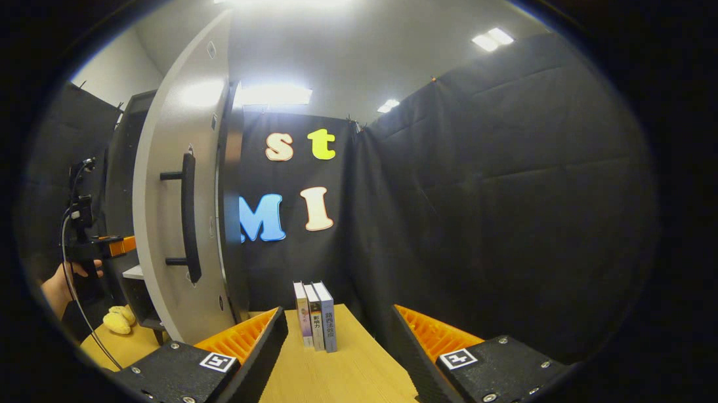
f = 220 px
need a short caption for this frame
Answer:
Gripper facing books on a wooden table
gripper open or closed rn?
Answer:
Open
How far is it from the books at [316, 316] over to the surface at [397, 62] (centimeters)? A rough figure will do. Spell it out.
Answer:
two hundred seventy-eight centimetres
whats closer to the camera the surface at [412, 171] or the surface at [338, 75]
Answer:
the surface at [412, 171]
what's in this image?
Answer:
A wide-angle view past two orange-padded gripper jaws shows three upright books on a wooden table, an open grey appliance door on the left, and colorful letters on a black curtain behind.
